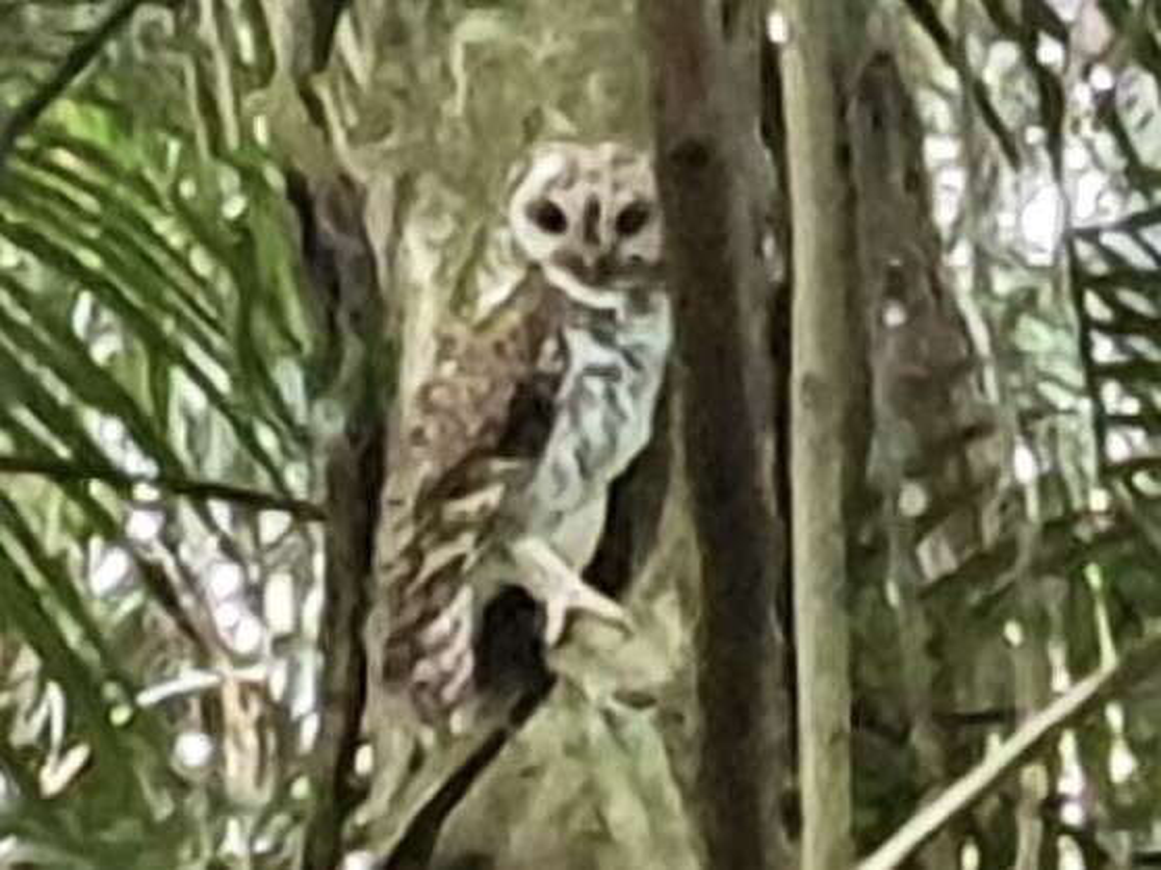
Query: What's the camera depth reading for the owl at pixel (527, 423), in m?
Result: About 2.30 metres
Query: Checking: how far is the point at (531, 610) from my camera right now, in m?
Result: About 2.15 metres
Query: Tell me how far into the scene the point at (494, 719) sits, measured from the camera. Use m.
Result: About 2.15 metres
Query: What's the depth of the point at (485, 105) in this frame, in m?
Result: About 2.21 metres
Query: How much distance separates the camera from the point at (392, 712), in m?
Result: About 2.15 metres
